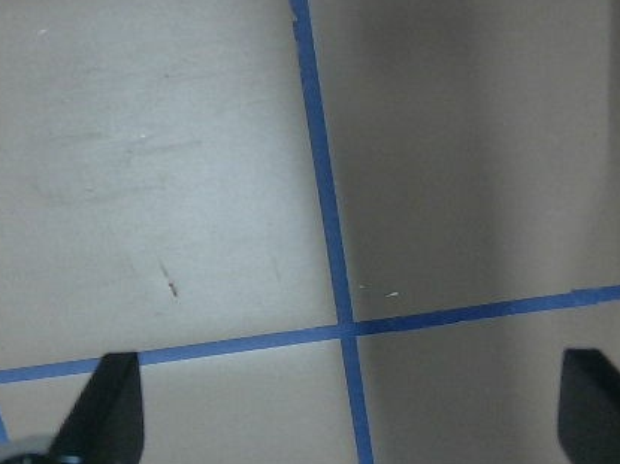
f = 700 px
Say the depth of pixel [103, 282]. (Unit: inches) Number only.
16.9
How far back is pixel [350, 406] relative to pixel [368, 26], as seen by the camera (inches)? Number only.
3.5
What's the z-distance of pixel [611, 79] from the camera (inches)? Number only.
15.1
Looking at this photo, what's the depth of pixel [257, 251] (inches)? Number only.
16.6
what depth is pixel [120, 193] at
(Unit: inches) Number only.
16.1
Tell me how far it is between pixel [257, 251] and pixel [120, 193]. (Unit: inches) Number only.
3.5
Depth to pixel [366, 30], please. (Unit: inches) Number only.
14.7
